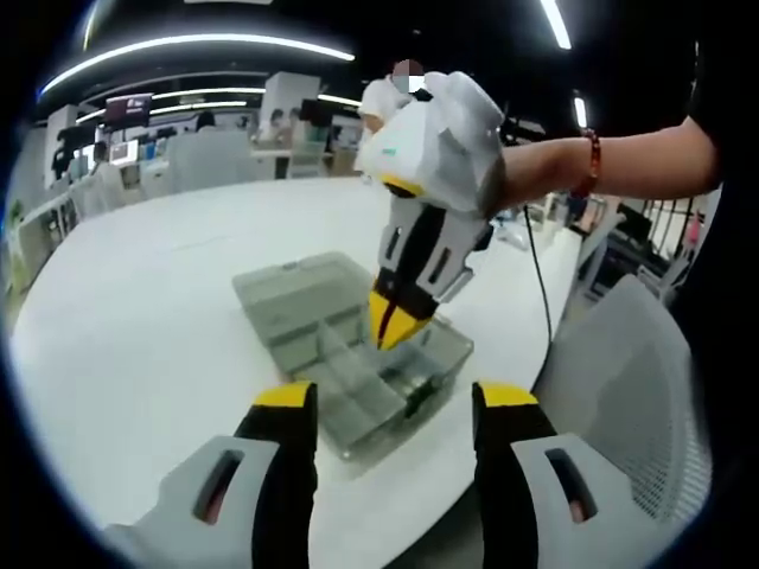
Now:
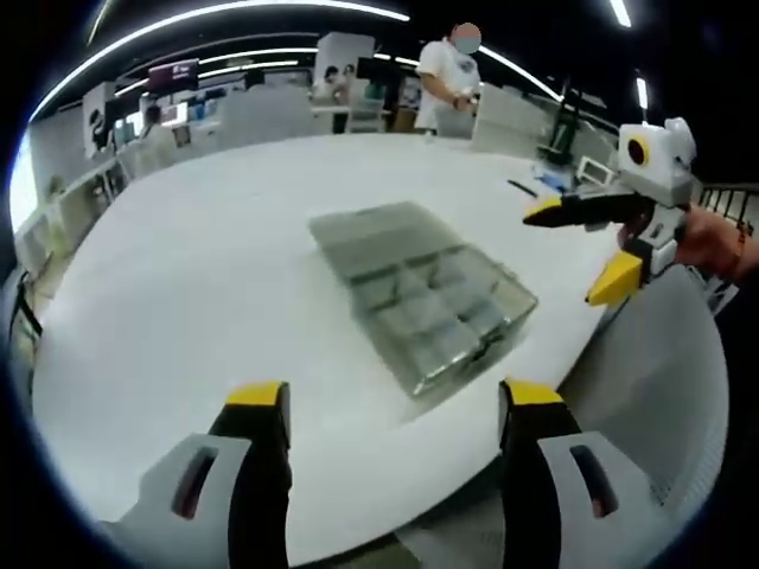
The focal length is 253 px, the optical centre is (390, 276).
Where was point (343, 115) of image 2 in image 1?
[285, 159]
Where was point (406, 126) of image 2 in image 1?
[345, 169]
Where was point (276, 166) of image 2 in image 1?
[213, 214]
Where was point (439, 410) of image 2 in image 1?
[374, 469]
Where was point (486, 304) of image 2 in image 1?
[418, 354]
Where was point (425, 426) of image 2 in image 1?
[361, 485]
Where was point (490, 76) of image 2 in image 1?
hidden
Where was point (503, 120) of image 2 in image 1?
hidden
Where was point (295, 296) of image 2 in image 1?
[223, 357]
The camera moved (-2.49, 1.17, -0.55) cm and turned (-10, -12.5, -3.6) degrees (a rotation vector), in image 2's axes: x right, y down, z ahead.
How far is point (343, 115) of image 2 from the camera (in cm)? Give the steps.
Match in image 1: (285, 159)
Lens distortion: too large to triangulate
Depth ≈ 247.0 cm
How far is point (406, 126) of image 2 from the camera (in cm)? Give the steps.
Match in image 1: (345, 169)
Lens distortion: too large to triangulate
Depth ≈ 318.5 cm
